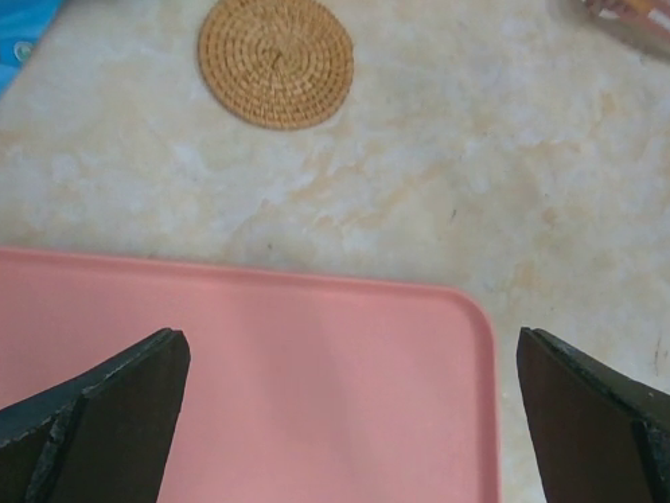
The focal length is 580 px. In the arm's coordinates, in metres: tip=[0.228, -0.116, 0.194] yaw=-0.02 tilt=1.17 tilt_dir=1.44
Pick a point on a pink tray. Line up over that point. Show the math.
Pink tray: at (330, 487)
Spot straight below the gripper: (263, 394)
Offset right in the picture ≈ 0.039 m
Offset up in the picture ≈ -0.048 m
Picture right, in the arm's axes = (cos(yaw), sin(yaw)) = (cos(-0.02), sin(-0.02)) = (1.000, -0.020)
Picture up, in the arm's axes = (-sin(yaw), cos(yaw)) = (0.020, 1.000)
Move = offset right · picture right + offset up · picture up = 0.039 · (1.000, -0.020) + (-0.048) · (0.020, 1.000) = (0.038, -0.049) m
New position = tip + move = (0.228, -0.116) + (0.038, -0.049) = (0.266, -0.165) m
Distance to move = √(0.038² + (-0.049)²) = 0.062 m
Lined up before the move (within 0.02 m)? 0.062 ≥ 0.02, so no
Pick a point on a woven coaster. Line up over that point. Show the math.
Woven coaster: at (275, 43)
Spot straight below the gripper: (263, 394)
Offset right in the picture ≈ -0.004 m
Offset up in the picture ≈ 0.214 m
Picture right, in the arm's axes = (cos(yaw), sin(yaw)) = (cos(-0.02), sin(-0.02)) = (1.000, -0.020)
Picture up, in the arm's axes = (-sin(yaw), cos(yaw)) = (0.020, 1.000)
Move = offset right · picture right + offset up · picture up = -0.004 · (1.000, -0.020) + 0.214 · (0.020, 1.000) = (0.000, 0.214) m
New position = tip + move = (0.228, -0.116) + (0.000, 0.214) = (0.228, 0.098) m
Distance to move = √(0.000² + 0.214²) = 0.214 m
Lined up before the move (within 0.02 m)? 0.214 ≥ 0.02, so no
